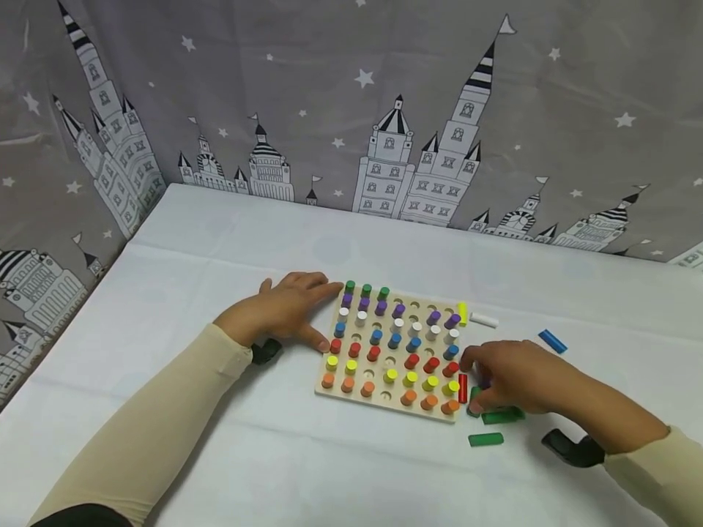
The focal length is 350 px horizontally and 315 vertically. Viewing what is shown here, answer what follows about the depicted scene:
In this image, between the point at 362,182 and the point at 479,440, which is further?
the point at 362,182

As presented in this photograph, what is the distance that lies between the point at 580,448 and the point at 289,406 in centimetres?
33.1

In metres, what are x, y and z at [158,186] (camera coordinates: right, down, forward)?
(-0.397, -0.176, 0.701)

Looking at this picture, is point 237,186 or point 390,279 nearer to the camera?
point 390,279

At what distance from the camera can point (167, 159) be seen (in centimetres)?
67.0

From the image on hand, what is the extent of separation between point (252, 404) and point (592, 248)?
0.652 m

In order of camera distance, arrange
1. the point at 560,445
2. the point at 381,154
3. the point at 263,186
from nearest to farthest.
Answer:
the point at 560,445
the point at 381,154
the point at 263,186

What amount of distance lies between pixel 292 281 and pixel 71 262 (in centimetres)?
31.4

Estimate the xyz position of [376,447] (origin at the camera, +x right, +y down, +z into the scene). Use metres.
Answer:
(0.030, 0.257, 0.447)

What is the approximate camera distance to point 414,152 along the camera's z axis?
22.90 inches

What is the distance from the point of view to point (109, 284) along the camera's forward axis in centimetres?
54.4

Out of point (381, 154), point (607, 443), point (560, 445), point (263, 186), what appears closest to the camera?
point (607, 443)

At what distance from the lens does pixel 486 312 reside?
577 millimetres

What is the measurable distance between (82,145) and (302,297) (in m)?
0.379

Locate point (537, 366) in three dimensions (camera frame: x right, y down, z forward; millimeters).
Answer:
(210, 131, 418)

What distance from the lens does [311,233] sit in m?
0.643

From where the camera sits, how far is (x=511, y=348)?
0.463 meters

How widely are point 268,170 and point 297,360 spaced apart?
0.378 m

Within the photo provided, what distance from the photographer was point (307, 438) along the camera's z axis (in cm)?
43.8

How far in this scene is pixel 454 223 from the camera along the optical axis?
69.6 centimetres

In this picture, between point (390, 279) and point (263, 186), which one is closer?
point (390, 279)

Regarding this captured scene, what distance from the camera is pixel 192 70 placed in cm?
49.9

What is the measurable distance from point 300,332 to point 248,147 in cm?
35.9
